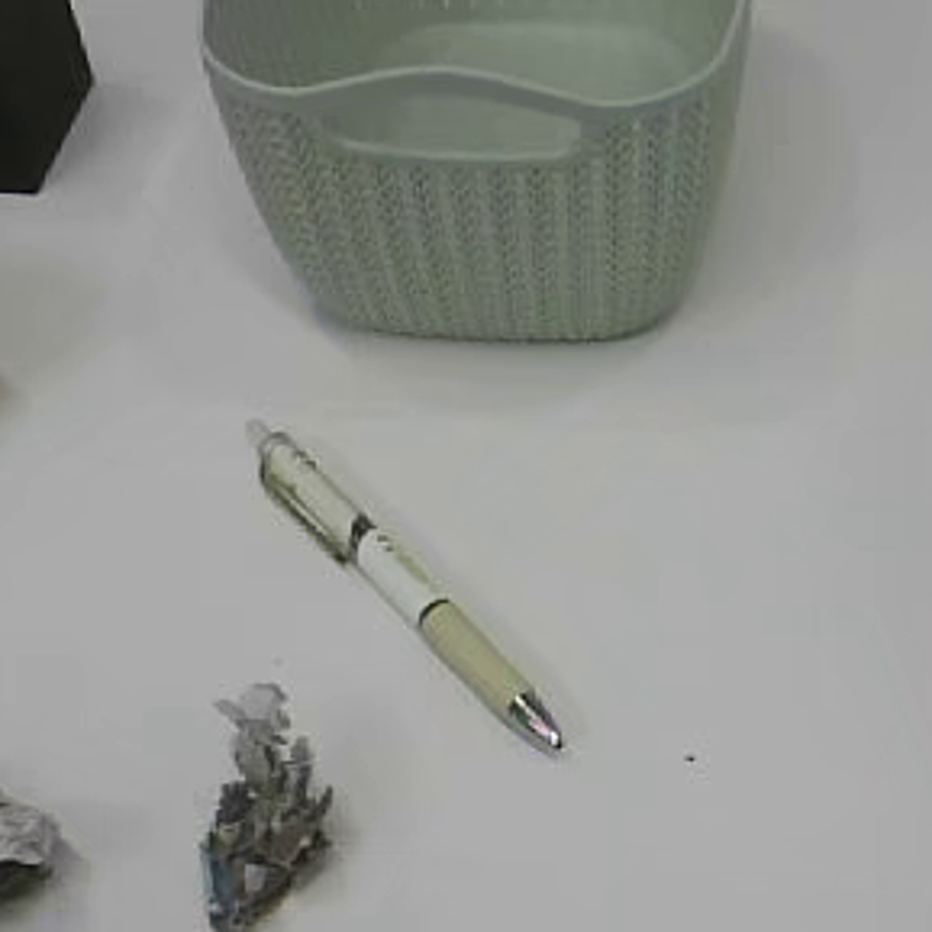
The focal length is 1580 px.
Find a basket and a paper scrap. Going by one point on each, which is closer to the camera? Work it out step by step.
Basket: at (475, 159), depth ~ 42.1 cm
Paper scrap: at (266, 840), depth ~ 36.3 cm
Depths: 36.3 < 42.1
Closer to the camera: paper scrap
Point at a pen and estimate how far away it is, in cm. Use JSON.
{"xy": [295, 482], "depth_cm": 44.0}
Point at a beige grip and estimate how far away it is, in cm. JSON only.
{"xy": [453, 636], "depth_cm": 40.8}
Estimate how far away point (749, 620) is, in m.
0.425
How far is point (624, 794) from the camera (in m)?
0.391
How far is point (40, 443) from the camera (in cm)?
46.3
